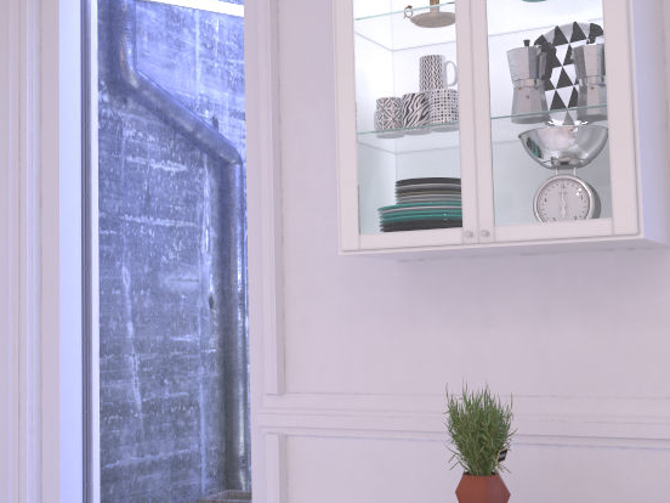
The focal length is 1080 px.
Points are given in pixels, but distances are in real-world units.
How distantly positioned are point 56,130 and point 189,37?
2.61 ft

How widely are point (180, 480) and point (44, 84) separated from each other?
5.47 ft

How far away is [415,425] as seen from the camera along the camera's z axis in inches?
128

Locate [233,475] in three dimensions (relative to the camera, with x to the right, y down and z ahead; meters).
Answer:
(-0.43, 0.94, 4.53)

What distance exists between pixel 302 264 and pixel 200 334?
114 cm

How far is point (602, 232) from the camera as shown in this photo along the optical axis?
8.65 feet

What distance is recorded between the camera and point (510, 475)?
3.13 m

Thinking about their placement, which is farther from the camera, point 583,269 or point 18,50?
point 18,50

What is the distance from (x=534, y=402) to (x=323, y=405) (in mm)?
682

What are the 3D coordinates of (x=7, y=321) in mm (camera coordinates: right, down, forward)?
(-1240, 264, 4052)

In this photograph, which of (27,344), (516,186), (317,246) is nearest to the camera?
(516,186)

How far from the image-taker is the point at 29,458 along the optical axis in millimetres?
3961

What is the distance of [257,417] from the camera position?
3.50 m

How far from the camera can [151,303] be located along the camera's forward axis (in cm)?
434

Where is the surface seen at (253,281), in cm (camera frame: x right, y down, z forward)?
(-28, 10, 362)

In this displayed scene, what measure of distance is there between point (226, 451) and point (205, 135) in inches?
52.4

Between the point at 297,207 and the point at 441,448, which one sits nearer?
the point at 441,448

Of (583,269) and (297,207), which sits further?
(297,207)

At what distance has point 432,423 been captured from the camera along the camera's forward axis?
10.6 feet

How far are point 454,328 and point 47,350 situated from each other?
164cm

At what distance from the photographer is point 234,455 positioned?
14.9 ft

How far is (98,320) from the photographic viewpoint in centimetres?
418

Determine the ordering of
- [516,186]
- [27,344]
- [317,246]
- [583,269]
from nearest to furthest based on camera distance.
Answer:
[516,186] < [583,269] < [317,246] < [27,344]
